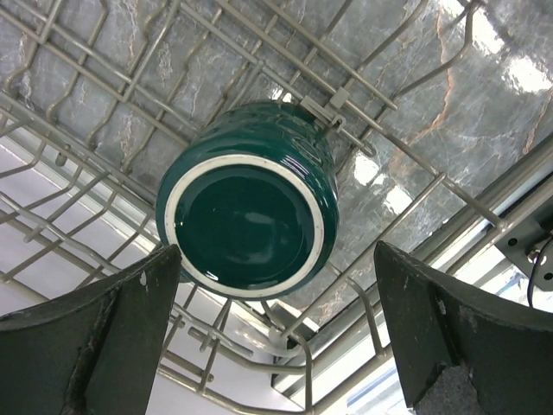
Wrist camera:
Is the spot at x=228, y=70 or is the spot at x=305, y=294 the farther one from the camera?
spot at x=305, y=294
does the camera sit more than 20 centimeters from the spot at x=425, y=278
No.
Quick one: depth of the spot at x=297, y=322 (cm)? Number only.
27.8
